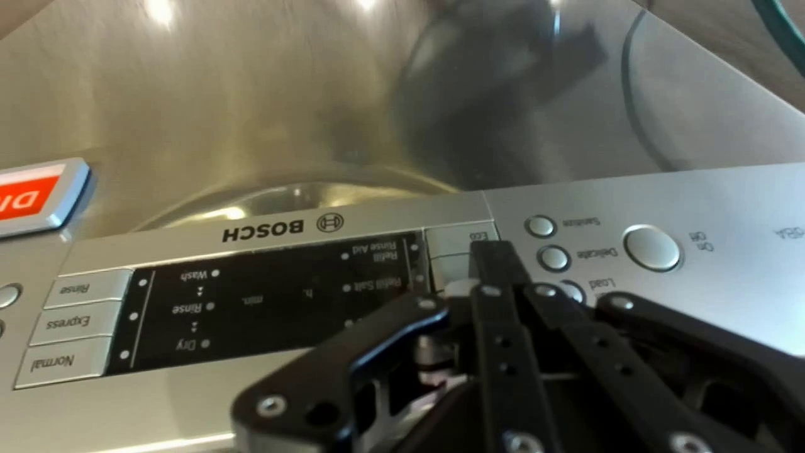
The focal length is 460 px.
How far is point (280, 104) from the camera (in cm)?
32.3
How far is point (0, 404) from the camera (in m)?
0.156
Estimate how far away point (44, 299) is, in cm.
18.0
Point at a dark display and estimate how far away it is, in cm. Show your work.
Position in the image: (258, 302)
Endpoints: (118, 322), (427, 278)
Span in pixels = √((427 - 118)² + (322 - 278)²) = 312 px
Physical span ≈ 11.7 cm
Depth = focal length × physical span / span in pixels = 460 × 11.7 / 312 = 17.2 cm
